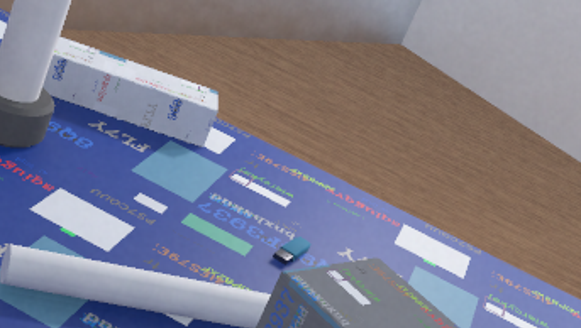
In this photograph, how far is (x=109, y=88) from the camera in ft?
3.147

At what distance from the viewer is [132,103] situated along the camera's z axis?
0.967m

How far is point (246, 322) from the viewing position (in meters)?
0.746

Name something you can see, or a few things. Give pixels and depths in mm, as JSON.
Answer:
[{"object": "box", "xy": [131, 92], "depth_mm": 962}]

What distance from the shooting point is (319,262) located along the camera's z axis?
0.885 metres

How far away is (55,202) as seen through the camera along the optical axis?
0.805 m

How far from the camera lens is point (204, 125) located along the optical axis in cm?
98.0

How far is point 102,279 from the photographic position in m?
0.702

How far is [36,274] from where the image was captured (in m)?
0.685
